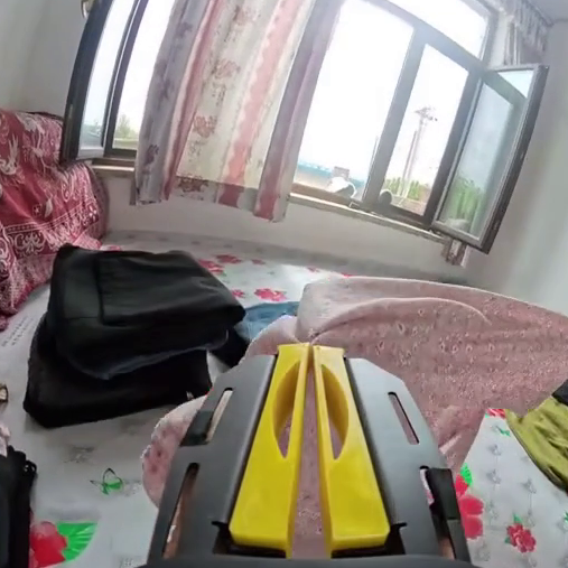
What's the z-distance of point 565,133 from the camera in m?
1.38
Is the gap between the camera and point 262,487 smaller than 0.04 meters? (Y/N)
N.
Please report the distance between the lens and point 465,130. Measure in m.
1.87
So is point 208,169 further from the camera than 2.4 meters, would you say? (Y/N)
N.
What depth does the camera see point 408,82 at in m?
1.72
Is point 213,114 farther from the camera than point 435,253? (Y/N)
N.
Let me check the distance from point 208,169 to point 465,130. Measure in m.
1.72
